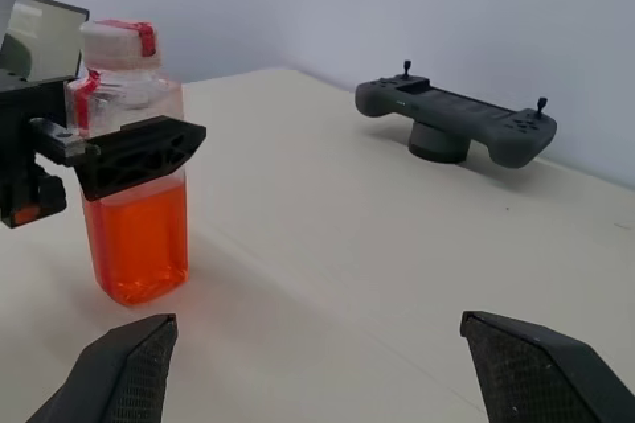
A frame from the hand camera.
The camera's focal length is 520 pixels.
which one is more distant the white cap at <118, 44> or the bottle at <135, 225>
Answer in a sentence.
As for the white cap at <118, 44> and the bottle at <135, 225>, the farther away is the bottle.
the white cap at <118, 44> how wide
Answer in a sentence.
Width-wise, the white cap at <118, 44> comes in at 0.9 in.
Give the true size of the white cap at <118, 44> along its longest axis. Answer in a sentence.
The object referred to as the white cap at <118, 44> is roughly 1.3 in long.
